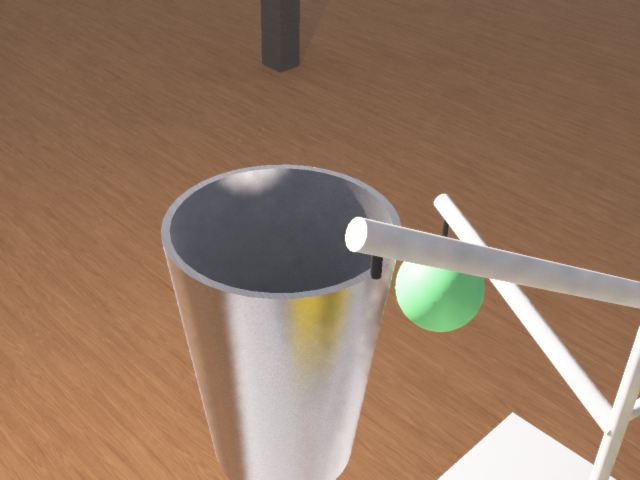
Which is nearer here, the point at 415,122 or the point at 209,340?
the point at 209,340

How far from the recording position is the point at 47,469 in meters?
1.640

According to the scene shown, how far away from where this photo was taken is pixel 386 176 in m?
2.639

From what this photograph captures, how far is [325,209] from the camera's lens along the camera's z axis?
0.318m

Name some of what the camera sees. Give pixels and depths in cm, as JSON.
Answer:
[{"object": "ball", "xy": [438, 296], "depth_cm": 49.1}]

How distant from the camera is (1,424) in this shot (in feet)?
5.693

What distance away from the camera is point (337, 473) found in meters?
0.329

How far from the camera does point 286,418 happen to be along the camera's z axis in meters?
0.288

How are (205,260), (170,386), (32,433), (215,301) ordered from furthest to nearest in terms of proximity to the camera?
(170,386) → (32,433) → (205,260) → (215,301)

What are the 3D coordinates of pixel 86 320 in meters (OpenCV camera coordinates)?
(-0.586, 0.202, 2.020)

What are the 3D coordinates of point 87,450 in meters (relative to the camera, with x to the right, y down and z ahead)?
(-0.486, 0.440, 1.682)

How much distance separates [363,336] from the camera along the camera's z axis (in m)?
0.278

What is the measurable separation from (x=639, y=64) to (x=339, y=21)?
4.473 ft

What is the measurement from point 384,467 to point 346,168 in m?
1.237

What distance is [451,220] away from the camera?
0.474 metres

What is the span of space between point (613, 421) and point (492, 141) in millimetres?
2563

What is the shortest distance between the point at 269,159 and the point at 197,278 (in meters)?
2.479

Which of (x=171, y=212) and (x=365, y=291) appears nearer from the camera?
(x=365, y=291)
